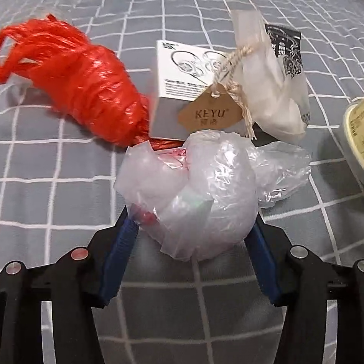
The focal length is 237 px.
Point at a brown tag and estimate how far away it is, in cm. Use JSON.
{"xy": [209, 117], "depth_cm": 14.7}
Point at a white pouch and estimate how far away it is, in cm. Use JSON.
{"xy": [271, 92], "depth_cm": 14.1}
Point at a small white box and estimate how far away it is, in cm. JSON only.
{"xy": [186, 88], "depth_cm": 14.2}
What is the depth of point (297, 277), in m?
0.06
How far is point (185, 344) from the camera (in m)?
0.10
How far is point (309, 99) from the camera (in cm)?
21.3
